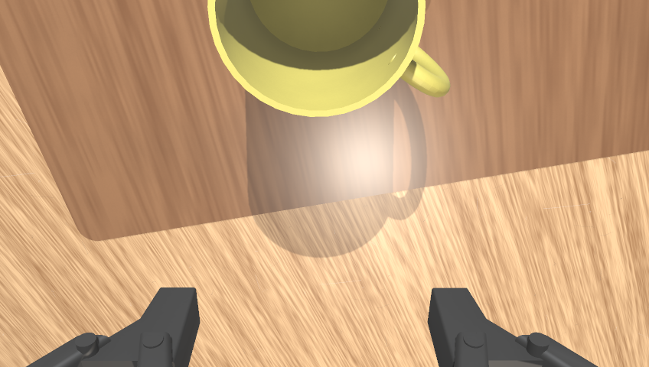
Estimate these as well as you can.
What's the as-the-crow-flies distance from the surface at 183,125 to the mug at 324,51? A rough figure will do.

Straight line: 11 cm.

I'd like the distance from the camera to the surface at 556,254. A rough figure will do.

It's 42 cm away.

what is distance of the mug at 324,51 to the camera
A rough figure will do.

Around 34 cm.

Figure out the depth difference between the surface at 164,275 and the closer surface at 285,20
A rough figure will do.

Approximately 9 cm.

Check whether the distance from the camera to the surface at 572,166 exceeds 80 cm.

no

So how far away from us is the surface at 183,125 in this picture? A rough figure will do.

Estimated at 37 cm.

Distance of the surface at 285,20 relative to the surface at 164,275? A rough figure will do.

Approximately 22 cm.

